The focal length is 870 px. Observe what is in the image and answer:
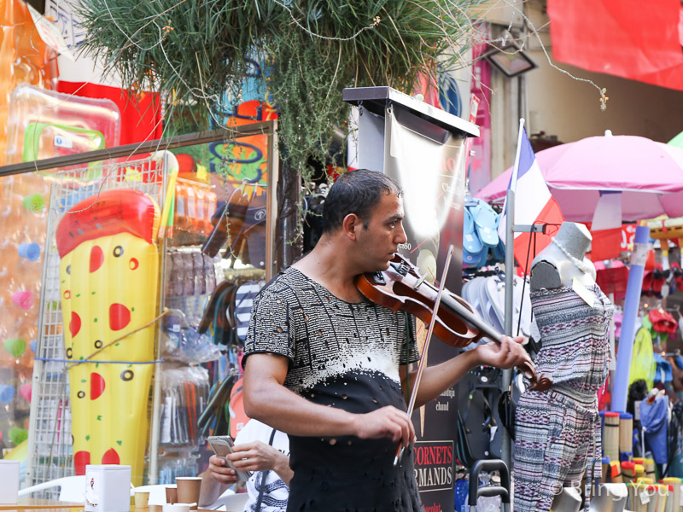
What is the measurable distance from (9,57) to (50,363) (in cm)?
206

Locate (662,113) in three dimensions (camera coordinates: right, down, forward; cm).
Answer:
(328, -146, 882)

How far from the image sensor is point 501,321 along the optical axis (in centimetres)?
482

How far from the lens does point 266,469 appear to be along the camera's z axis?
2285 millimetres

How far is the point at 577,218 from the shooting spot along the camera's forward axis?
6.15 m

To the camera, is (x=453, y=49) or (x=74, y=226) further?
(x=74, y=226)

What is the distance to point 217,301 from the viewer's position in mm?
3904

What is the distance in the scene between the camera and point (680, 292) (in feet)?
22.1

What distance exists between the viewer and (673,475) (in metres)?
5.82

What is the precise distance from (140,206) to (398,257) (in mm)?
2249

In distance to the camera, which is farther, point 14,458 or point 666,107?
point 666,107

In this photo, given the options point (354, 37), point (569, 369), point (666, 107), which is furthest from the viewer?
point (666, 107)

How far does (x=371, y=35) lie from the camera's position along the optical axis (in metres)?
3.10

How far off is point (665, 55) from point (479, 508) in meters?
3.27

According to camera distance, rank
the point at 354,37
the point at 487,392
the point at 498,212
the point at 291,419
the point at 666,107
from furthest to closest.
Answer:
the point at 666,107
the point at 498,212
the point at 487,392
the point at 354,37
the point at 291,419

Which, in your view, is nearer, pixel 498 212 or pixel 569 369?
pixel 569 369

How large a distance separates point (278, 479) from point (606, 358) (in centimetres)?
187

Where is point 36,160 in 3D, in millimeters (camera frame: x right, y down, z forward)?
(-1600, -504, 4553)

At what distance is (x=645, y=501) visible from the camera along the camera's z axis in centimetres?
430

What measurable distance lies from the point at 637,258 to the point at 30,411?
3.53 m

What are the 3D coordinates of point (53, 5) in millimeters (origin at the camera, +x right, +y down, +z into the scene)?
(-1616, -1405, 4870)

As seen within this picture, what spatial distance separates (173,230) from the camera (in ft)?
13.4

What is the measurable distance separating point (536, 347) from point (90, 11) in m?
2.70
